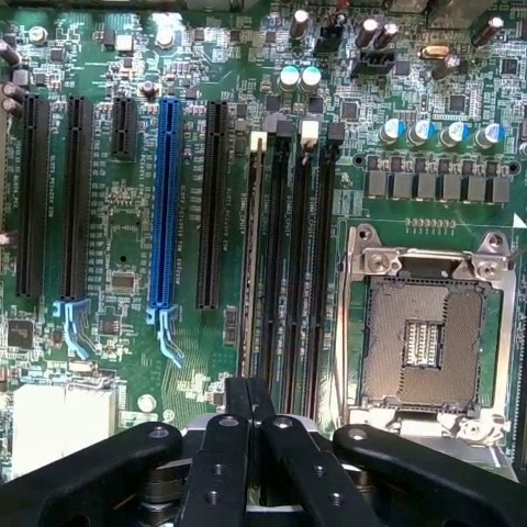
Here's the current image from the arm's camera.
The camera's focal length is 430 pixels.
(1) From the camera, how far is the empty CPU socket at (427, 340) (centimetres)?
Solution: Estimated at 18.9 centimetres.
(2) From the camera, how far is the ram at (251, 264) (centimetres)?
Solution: Estimated at 19.2 centimetres.
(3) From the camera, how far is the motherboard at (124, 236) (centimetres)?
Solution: Estimated at 19.7 centimetres.
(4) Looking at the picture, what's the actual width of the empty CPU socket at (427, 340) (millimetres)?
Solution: About 49 millimetres across.
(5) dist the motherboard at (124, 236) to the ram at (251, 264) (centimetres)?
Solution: Roughly 5.9 centimetres in a straight line.
